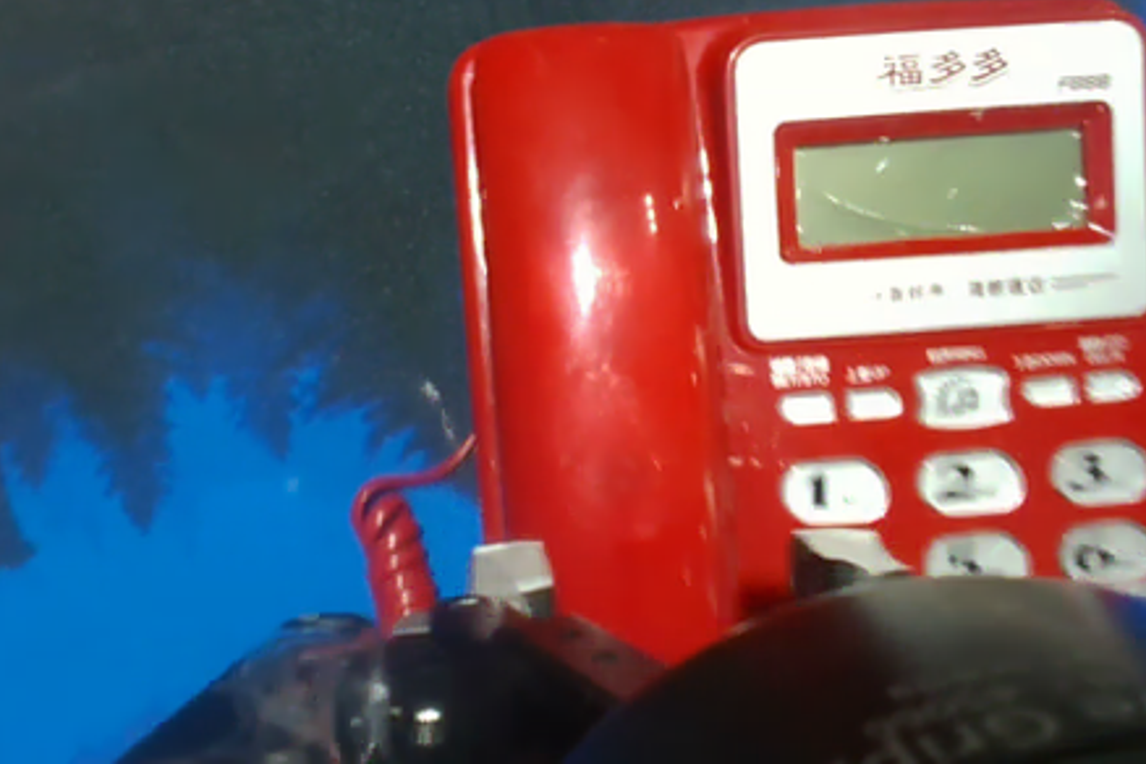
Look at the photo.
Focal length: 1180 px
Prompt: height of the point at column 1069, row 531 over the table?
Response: About 1.7 inches.

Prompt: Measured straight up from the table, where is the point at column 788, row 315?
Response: About 2.0 inches.

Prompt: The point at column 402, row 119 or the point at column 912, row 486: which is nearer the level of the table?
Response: The point at column 402, row 119.

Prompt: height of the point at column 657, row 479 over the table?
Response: About 2.3 inches.

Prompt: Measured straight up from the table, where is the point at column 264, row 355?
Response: About 0.0 inches.

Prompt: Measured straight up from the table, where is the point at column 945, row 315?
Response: About 2.1 inches.

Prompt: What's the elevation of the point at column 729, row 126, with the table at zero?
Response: About 2.4 inches.

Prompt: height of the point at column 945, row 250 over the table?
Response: About 2.1 inches.

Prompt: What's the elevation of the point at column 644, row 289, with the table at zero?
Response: About 2.2 inches.

